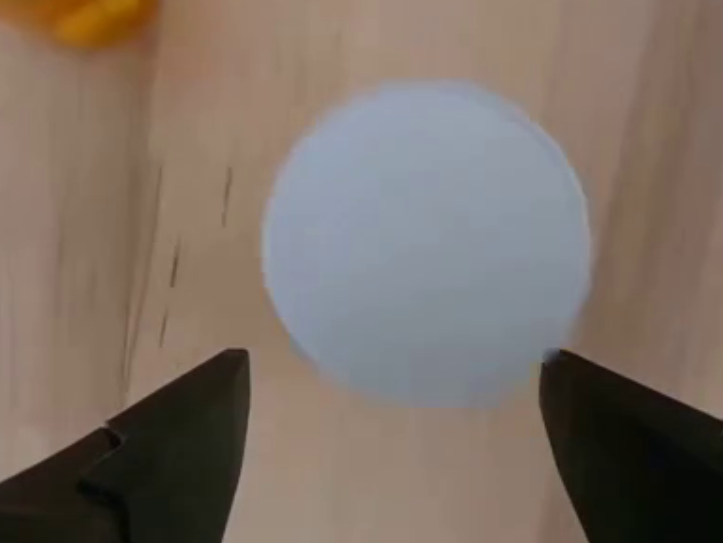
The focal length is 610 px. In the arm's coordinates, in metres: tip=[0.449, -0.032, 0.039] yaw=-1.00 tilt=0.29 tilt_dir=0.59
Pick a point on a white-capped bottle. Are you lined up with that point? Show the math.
White-capped bottle: at (427, 239)
Going straight down, the gripper lands at: (407, 372)
Offset right in the picture ~ 0.000 m
Offset up in the picture ~ 0.024 m
Picture right, in the arm's axes = (cos(yaw), sin(yaw)) = (cos(-1.00), sin(-1.00)) = (0.540, -0.841)
Picture up, in the arm's axes = (-sin(yaw), cos(yaw)) = (0.841, 0.540)
Move = offset right * picture right + offset up * picture up = 0.000 * (0.540, -0.841) + 0.024 * (0.841, 0.540) = (0.020, 0.013) m
New position = tip + move = (0.449, -0.032) + (0.020, 0.013) = (0.469, -0.019) m
Length of the move = sqrt(0.020**2 + 0.013**2) = 0.024 m
Lined up (within 0.02 m)? 0.024 >= 0.02, so no
